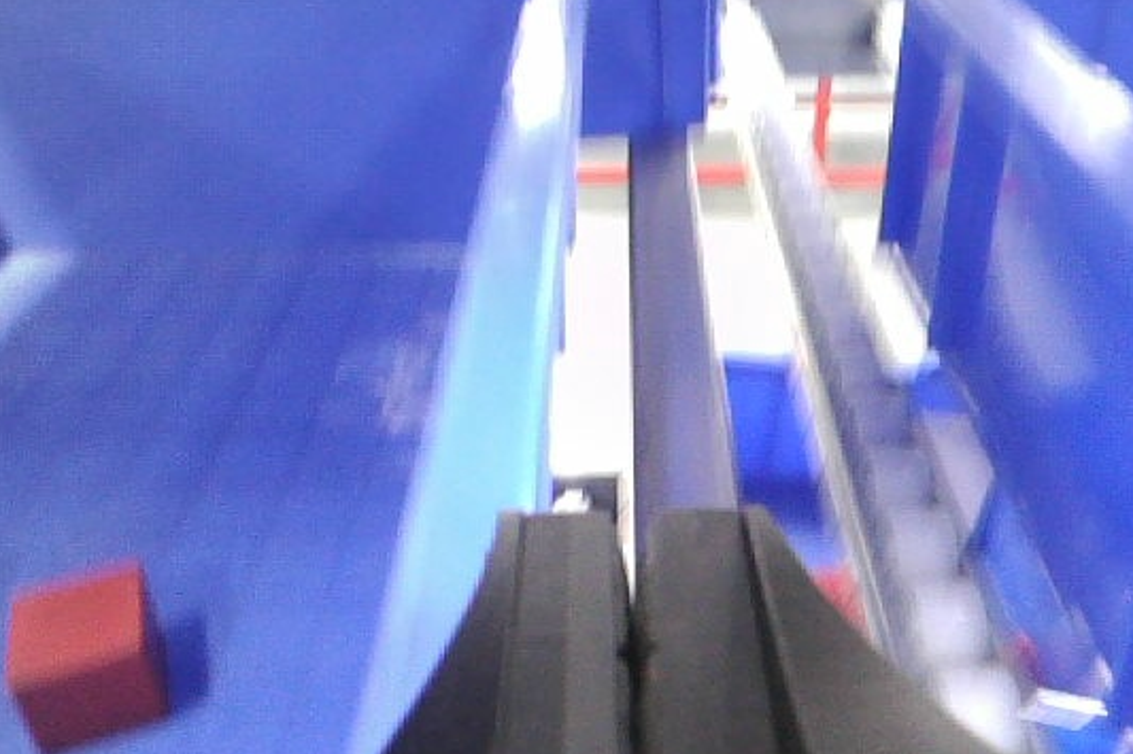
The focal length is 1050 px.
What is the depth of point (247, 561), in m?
0.369
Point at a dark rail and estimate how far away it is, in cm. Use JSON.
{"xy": [672, 334], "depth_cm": 45.9}
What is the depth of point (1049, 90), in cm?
33.5
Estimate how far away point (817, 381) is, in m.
0.514
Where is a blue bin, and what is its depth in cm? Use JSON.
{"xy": [228, 398], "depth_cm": 45.2}
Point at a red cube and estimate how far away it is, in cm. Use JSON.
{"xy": [88, 657], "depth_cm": 29.3}
